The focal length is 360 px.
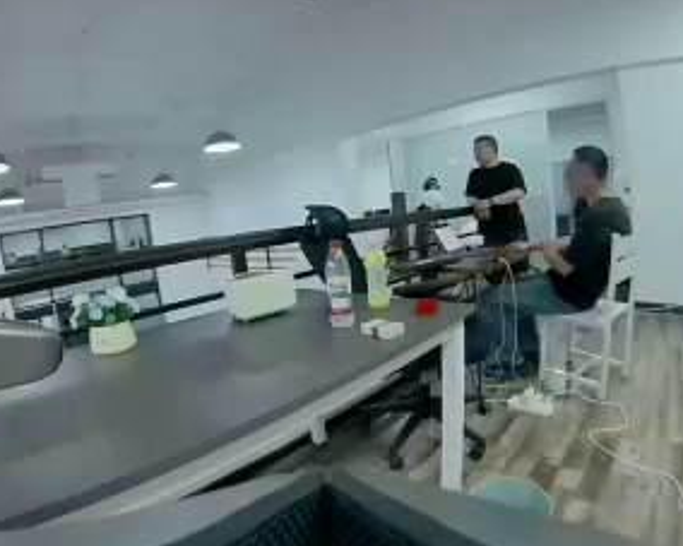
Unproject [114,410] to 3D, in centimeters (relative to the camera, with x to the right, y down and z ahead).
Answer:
(-39.0, 23.4, 53.8)

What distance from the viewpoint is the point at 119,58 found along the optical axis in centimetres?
324.3

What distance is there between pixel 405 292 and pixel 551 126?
449.5cm

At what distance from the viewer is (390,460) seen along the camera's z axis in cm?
133.5

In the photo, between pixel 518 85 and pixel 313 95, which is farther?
pixel 313 95

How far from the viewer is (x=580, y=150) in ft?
5.01

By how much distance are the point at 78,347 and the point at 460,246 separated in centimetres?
204.5

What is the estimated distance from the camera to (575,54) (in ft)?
8.07

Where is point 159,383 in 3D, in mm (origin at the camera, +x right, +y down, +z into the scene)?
(-351, 213, 640)

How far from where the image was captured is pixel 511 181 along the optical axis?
254.1cm

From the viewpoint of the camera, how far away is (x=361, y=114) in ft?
13.05

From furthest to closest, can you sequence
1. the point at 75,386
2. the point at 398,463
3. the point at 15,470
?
1. the point at 398,463
2. the point at 75,386
3. the point at 15,470

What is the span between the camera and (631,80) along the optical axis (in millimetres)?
2317

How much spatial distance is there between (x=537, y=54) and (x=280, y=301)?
3146 millimetres

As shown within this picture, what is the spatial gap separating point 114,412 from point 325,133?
4.29 m

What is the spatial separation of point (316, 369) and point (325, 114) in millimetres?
4217

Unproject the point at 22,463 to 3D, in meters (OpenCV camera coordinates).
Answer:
(-0.446, 0.264, 0.370)

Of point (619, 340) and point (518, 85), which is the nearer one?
point (619, 340)

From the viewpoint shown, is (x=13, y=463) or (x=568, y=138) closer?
(x=13, y=463)

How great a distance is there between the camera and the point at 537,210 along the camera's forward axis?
171.91 inches

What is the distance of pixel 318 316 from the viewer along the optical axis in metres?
1.03

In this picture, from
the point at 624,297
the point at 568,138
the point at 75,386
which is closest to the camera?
the point at 75,386

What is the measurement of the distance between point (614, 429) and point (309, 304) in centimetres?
143.0
